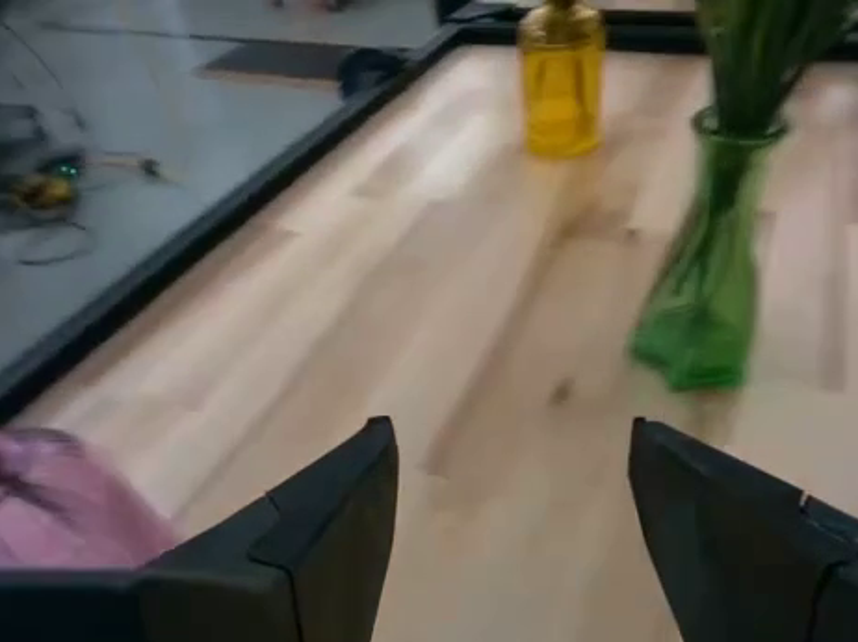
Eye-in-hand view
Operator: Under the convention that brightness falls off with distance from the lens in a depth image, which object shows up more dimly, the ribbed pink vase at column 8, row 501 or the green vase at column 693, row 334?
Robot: The green vase.
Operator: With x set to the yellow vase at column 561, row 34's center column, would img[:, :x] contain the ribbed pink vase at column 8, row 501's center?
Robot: Yes.
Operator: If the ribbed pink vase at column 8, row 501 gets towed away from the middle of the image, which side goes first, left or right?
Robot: Left.
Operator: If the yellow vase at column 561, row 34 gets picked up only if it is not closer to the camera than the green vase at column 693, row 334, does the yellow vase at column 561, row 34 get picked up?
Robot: Yes.
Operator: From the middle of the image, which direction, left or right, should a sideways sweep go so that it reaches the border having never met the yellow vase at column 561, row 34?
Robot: Left.
